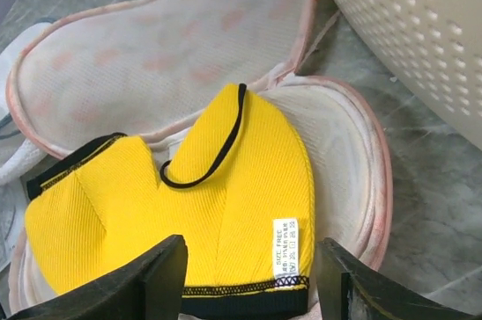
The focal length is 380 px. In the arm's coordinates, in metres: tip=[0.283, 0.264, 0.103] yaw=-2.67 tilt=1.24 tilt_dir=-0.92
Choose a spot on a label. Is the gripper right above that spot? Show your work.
Label: at (285, 243)
Going straight down, the gripper lands at: (301, 263)
Error right in the picture ~ -0.008 m
Error up in the picture ~ 0.011 m
Picture right, in the arm's axes = (cos(yaw), sin(yaw)) = (cos(-2.67), sin(-2.67)) = (-0.891, -0.454)
Picture up, in the arm's axes = (-sin(yaw), cos(yaw)) = (0.454, -0.891)
Move = error right * picture right + error up * picture up = -0.008 * (-0.891, -0.454) + 0.011 * (0.454, -0.891) = (0.012, -0.006) m
Goal = tip + move = (0.283, 0.264) + (0.012, -0.006) = (0.295, 0.258) m
Distance to move = sqrt(0.012**2 + (-0.006)**2) = 0.013 m
Lined up (within 0.02 m)? 0.013 < 0.02, so yes
